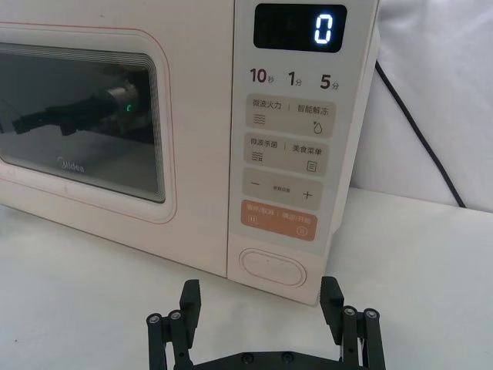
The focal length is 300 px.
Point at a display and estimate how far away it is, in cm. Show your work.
Pixel: (300, 27)
Edges: (254, 24), (344, 29)
Apparent size = √((344 - 254)² + (29 - 24)²) = 90 px
Real size ≈ 5.2 cm
Distance = focal length · real size / apparent size = 300 · 5.2 / 90 = 17.3 cm
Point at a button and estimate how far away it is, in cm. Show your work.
Pixel: (272, 269)
Edges: (240, 257), (305, 277)
Apparent size = √((305 - 240)² + (277 - 257)²) = 68 px
Real size ≈ 5.6 cm
Distance = focal length · real size / apparent size = 300 · 5.6 / 68 = 24.7 cm
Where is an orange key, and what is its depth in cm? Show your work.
Pixel: (279, 220)
Edges: (241, 210), (315, 229)
Apparent size = √((315 - 241)² + (229 - 210)²) = 76 px
Real size ≈ 5.8 cm
Distance = focal length · real size / apparent size = 300 · 5.8 / 76 = 22.9 cm
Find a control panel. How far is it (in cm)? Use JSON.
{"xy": [289, 146], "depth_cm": 20.3}
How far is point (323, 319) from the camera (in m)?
0.256
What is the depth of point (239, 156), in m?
0.219
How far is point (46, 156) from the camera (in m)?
0.311
